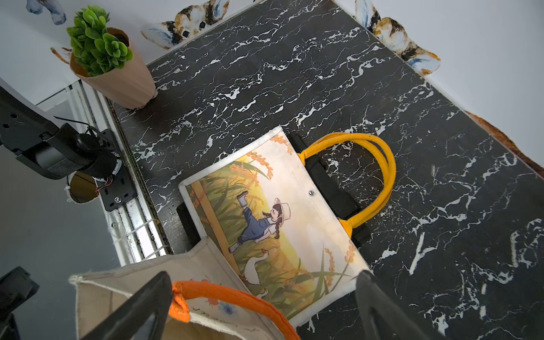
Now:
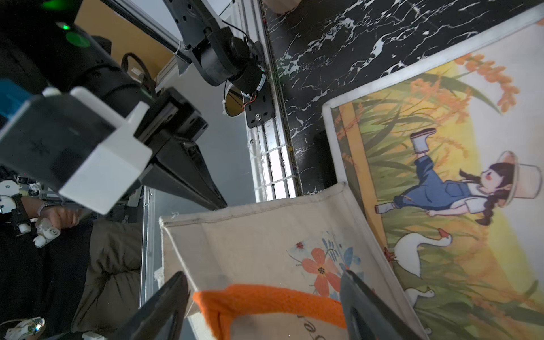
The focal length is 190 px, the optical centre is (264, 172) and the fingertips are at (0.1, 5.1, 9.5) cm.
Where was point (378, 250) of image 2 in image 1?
[237, 278]
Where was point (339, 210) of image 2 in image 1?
[207, 258]
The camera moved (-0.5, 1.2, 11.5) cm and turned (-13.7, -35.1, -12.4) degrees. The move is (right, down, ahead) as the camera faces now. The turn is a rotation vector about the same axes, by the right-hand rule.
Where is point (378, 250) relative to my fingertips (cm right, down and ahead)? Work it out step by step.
Same point in image 1: (237, 278)
Lens distortion: small
With the camera's turn undone = (237, 278) rotated by (13.7, 35.1, 12.4) degrees = (339, 234)
Parallax in x = 339 - 378 = -39 px
Pixels from centre = 339 - 264 = 75 px
Depth = (focal length * move right - pixels from centre * move ahead) / parallax = (190 * (-0.5) - 75 * 11.5) / (-39) = (-95 - 862.5) / (-39) = -957.5 / (-39) = 24.6 cm
Right of the camera: about 14.9 cm
Down from the camera: about 9.4 cm
Offset = (right, down, depth) - fingertips = (14.9, 9.4, 24.6) - (0.1, 5.1, 9.5) = (14.8, 4.3, 15.1) cm
Between the fingers? no
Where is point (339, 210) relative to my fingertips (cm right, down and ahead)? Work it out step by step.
Same point in image 1: (207, 258)
Lens distortion: small, but non-square pixels can throw off triangulation
Depth: about 25.0 cm
Right of the camera: about 9.9 cm
Down from the camera: about 4.6 cm
Offset = (right, down, depth) - fingertips = (9.9, 4.6, 25.0) - (0.1, 5.1, 9.5) = (9.8, -0.5, 15.5) cm
Between the fingers? no
